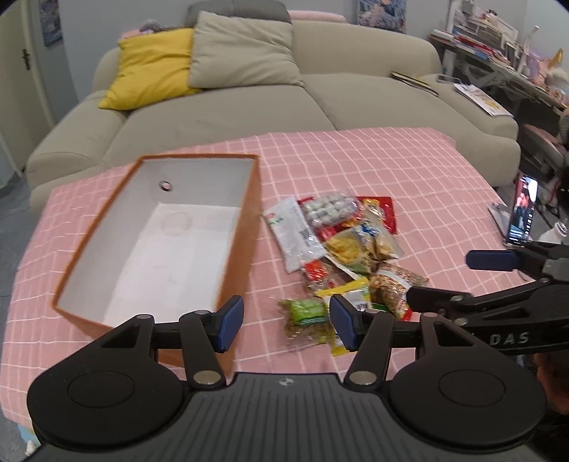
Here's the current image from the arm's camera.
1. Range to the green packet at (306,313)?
~304mm
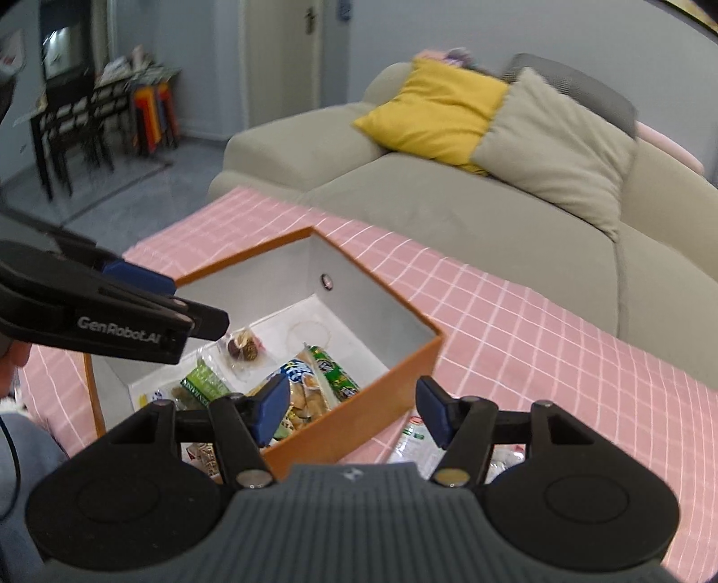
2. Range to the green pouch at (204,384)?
~301mm
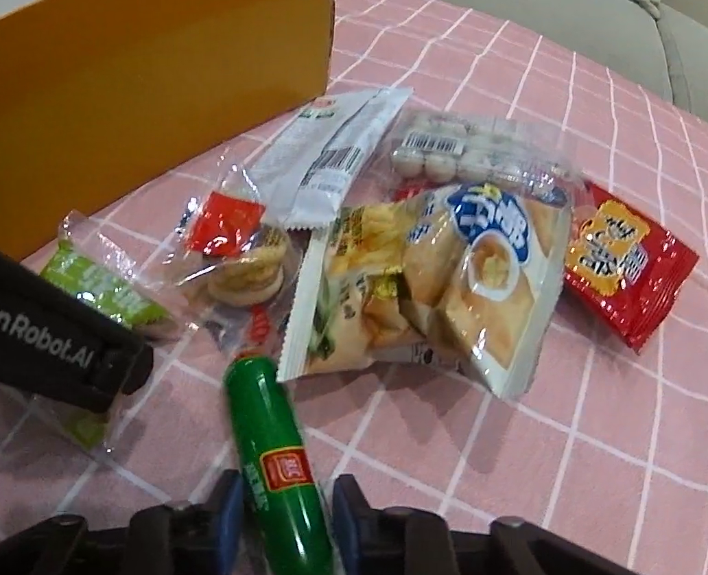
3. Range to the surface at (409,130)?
~254mm
